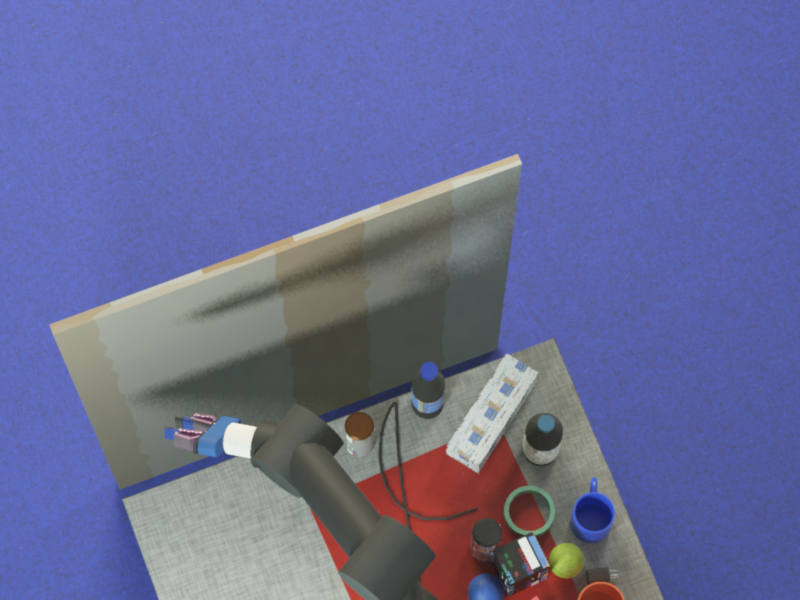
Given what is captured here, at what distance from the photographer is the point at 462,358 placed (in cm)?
593.7

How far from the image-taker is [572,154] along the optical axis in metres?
6.104

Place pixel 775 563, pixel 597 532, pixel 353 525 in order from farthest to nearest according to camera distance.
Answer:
pixel 775 563 → pixel 597 532 → pixel 353 525

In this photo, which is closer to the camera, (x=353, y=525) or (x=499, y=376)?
(x=353, y=525)

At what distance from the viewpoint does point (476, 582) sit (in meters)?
4.907

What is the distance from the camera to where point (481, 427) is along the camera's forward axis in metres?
4.981

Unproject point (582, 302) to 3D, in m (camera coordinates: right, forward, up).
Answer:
(0.399, 6.005, -0.005)

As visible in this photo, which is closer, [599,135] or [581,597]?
[581,597]

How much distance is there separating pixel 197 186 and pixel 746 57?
1.264 metres

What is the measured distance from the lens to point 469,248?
5.189 metres

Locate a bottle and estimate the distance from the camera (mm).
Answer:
(428,391), 4901 mm

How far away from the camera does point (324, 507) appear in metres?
4.544

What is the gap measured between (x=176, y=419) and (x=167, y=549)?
312 millimetres

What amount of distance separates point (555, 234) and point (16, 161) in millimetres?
1204

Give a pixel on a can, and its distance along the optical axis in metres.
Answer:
[359, 434], 4.907 metres

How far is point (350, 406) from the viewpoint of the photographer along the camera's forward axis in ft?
19.476

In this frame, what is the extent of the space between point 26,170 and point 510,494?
1637 millimetres

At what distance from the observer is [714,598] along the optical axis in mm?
5817

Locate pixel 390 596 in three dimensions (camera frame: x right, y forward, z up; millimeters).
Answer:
(-15, 4408, -475)
